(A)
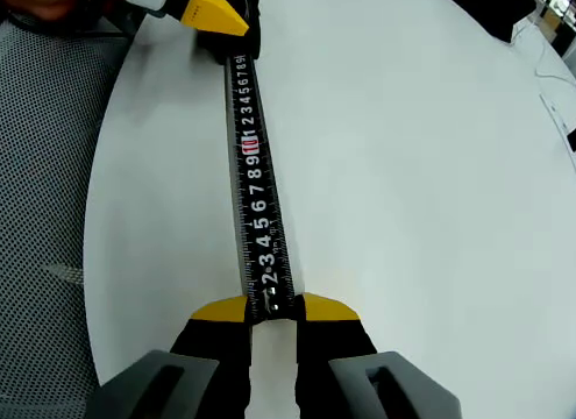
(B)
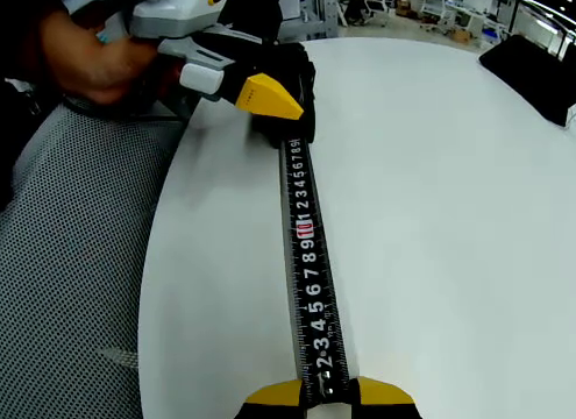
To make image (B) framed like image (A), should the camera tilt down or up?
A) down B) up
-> A) down
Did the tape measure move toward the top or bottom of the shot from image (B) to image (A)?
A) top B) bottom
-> A) top
